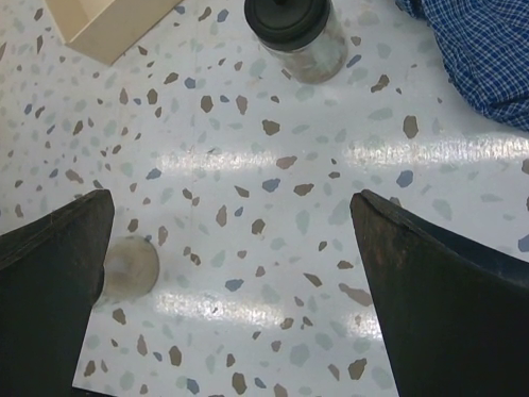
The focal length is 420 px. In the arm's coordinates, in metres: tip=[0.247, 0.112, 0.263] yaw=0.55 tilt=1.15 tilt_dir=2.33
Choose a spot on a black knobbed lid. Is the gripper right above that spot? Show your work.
Black knobbed lid: pixel (287, 5)
Where the gripper would land: (349, 225)
Error right in the picture: about -0.016 m
Error up in the picture: about 0.155 m
Picture right, in the arm's axes = (cos(yaw), sin(yaw)) = (cos(0.55), sin(0.55)) = (0.853, 0.523)
Picture up, in the arm's axes = (-sin(yaw), cos(yaw)) = (-0.523, 0.853)
Move = error right * picture right + error up * picture up = -0.016 * (0.853, 0.523) + 0.155 * (-0.523, 0.853) = (-0.095, 0.124) m
Target = tip + move = (0.247, 0.112) + (-0.095, 0.124) = (0.152, 0.236) m
Distance to move = sqrt((-0.095)^2 + 0.124^2) = 0.156 m
Lined up (within 0.02 m)? 0.156 >= 0.02, so no
